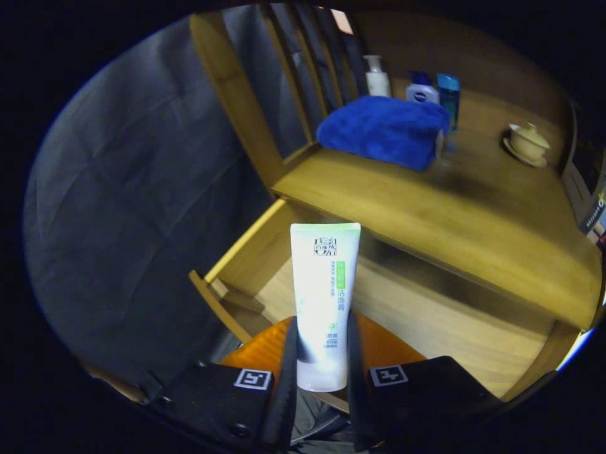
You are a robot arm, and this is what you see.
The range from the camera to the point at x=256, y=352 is 3 inches.
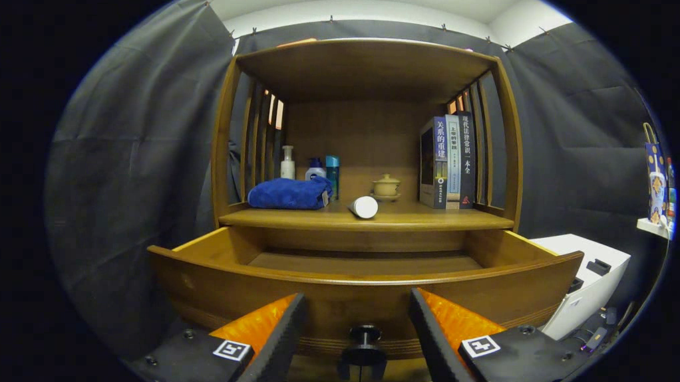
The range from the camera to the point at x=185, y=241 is 30 inches.
